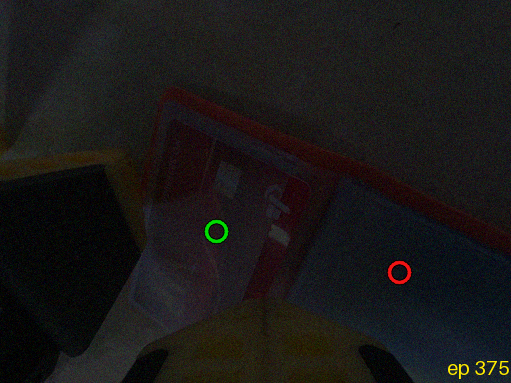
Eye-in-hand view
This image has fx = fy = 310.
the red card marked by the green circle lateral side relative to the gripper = Left
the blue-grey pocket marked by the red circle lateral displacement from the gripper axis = Right 0.040 m
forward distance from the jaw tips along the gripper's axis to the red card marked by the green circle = 0.029 m
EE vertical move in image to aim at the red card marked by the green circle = Up
